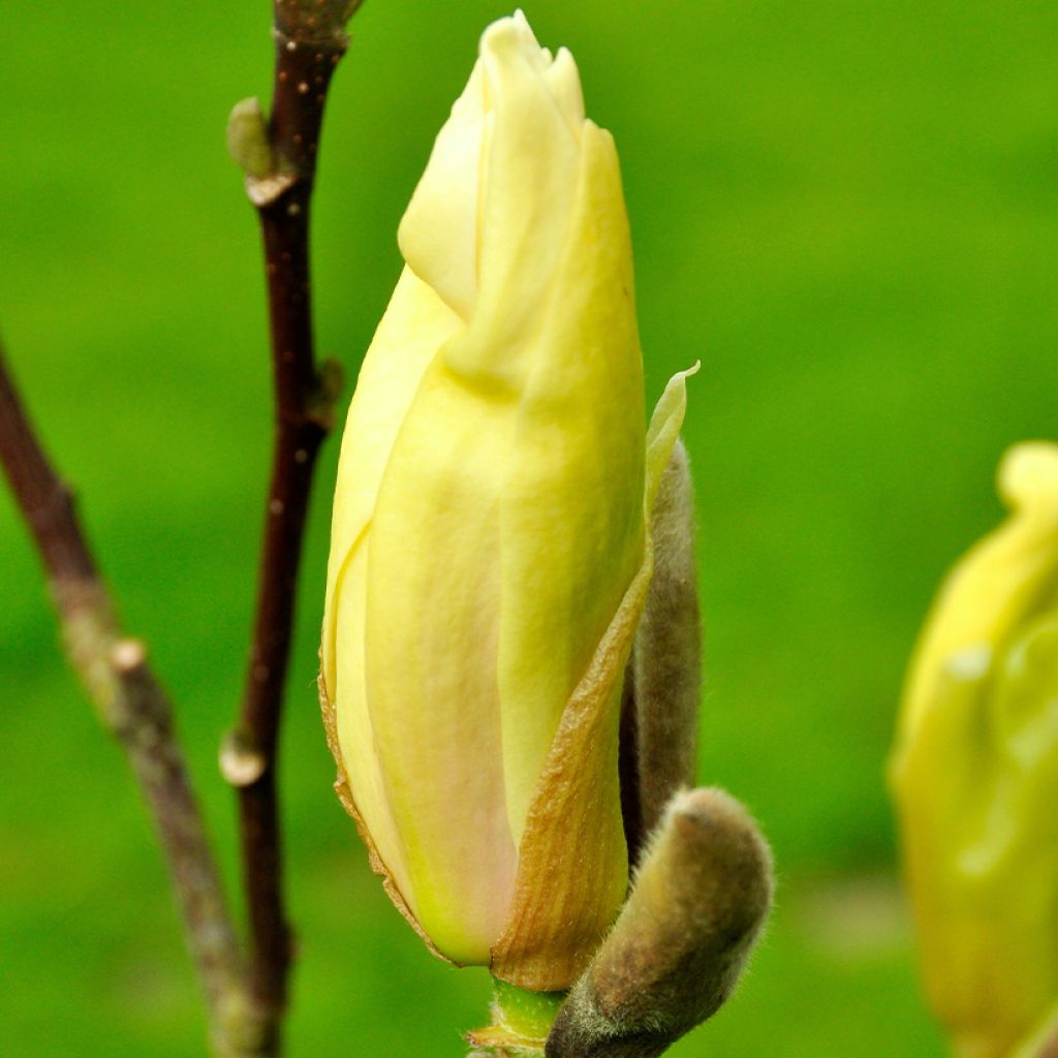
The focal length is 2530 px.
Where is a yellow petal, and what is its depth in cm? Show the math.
Position in the image: (572, 477)
Opposite edges: (520, 837), (610, 138)
Size in the image = √((610 - 520)² + (837 - 138)²) = 705 px
Real size ≈ 5.2 cm
Distance from the camera = focal length × real size / size in the image = 2530 × 5.2 / 705 = 18.7 cm
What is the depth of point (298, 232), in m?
0.213
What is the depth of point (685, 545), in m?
0.204
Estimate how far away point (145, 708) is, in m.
0.268
